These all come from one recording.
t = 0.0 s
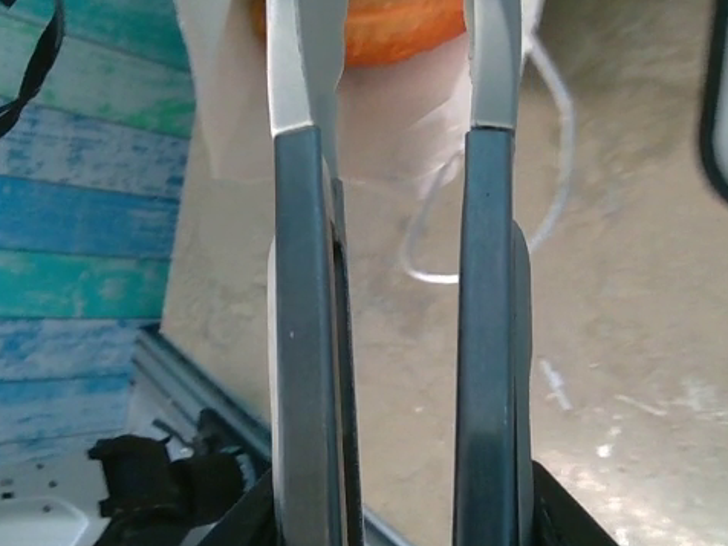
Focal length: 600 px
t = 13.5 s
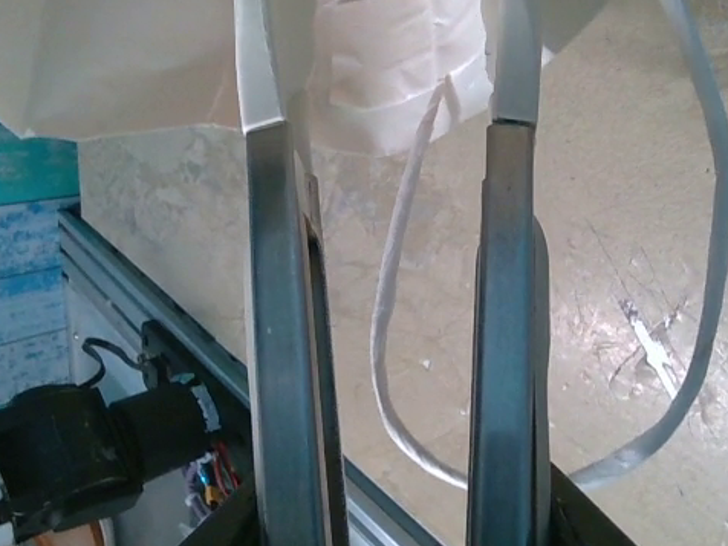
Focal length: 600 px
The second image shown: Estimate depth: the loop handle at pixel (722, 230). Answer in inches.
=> 7.2 in
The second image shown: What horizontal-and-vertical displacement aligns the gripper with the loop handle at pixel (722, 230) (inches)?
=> 3.8 in right, 0.2 in up
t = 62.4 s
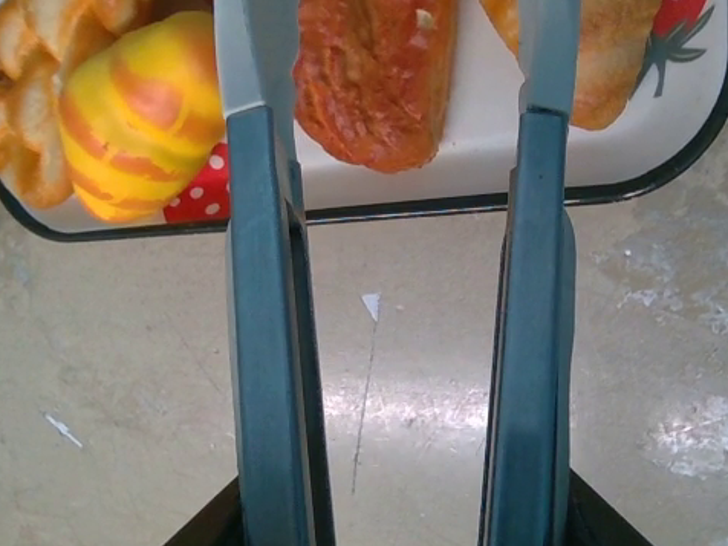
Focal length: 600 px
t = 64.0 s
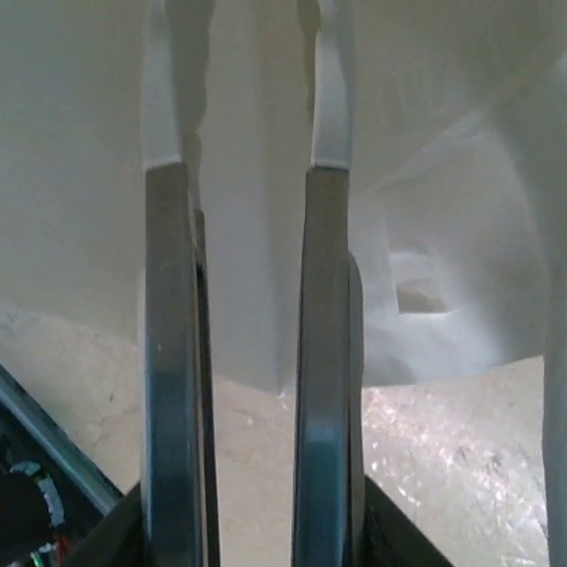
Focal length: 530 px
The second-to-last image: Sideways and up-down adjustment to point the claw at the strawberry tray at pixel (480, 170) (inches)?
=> 1.2 in right, 0.0 in up
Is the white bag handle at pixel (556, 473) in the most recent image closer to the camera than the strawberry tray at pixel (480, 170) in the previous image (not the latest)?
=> Yes
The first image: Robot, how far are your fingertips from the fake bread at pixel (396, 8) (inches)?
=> 10.8 in
